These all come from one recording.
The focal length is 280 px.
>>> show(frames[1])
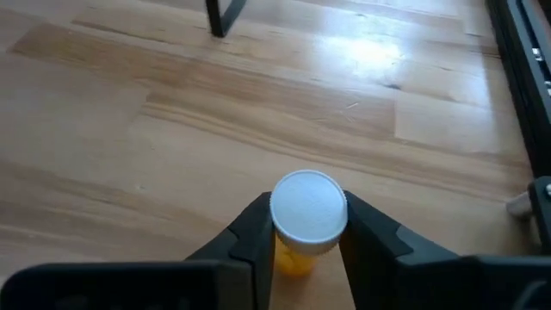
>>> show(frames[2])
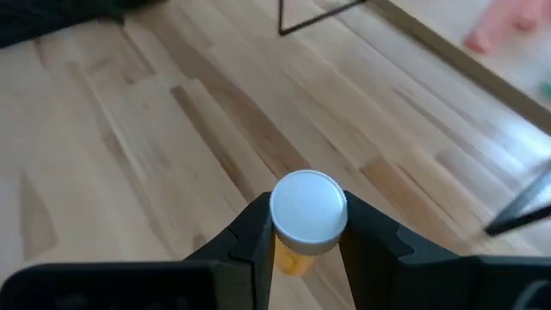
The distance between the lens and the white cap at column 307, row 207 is 9 centimeters.
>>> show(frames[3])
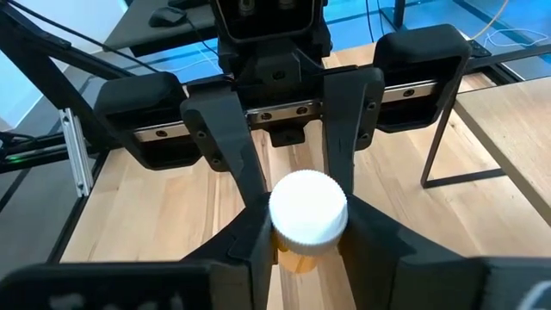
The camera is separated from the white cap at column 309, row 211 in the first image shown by 9 centimeters.
